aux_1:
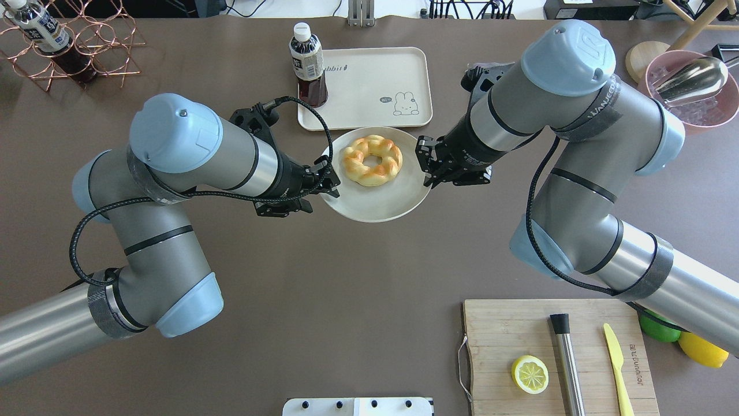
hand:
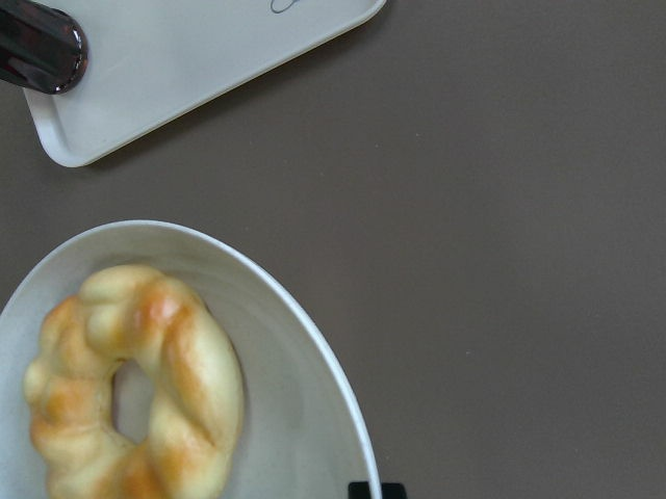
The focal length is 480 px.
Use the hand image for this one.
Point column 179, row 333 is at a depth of 17.6 centimeters.
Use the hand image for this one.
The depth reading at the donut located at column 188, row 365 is 17.1 centimeters.
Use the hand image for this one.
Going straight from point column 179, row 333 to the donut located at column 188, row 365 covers 1.3 centimeters.
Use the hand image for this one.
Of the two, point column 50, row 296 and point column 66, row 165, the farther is point column 66, row 165.
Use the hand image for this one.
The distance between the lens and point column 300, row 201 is 34.1 centimeters.
